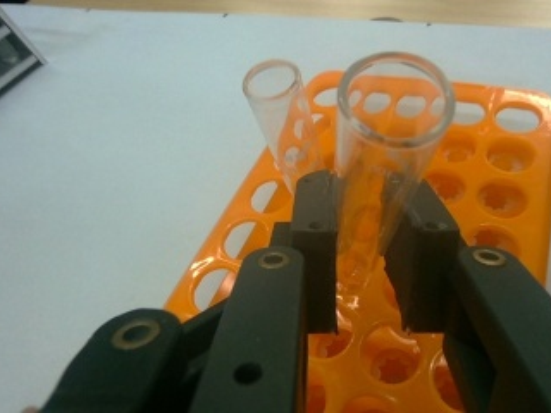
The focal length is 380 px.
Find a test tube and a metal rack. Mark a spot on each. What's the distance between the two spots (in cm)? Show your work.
Test tube: pixel (274, 93), depth ~ 9.8 cm
Metal rack: pixel (4, 55), depth ~ 34.9 cm
Gap in the image plane ~ 31.2 cm
Depth gap = 34.9 - 9.8 = 25.1 cm
Total distance = sqrt(gap in the image plane**2 + depth gap**2) = sqrt(31.2**2 + 25.1**2) = 40.0 cm
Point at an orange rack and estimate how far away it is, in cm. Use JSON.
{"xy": [379, 370], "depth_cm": 11.5}
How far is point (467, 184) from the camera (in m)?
0.146
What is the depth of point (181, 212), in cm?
23.0
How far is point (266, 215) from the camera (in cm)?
15.4
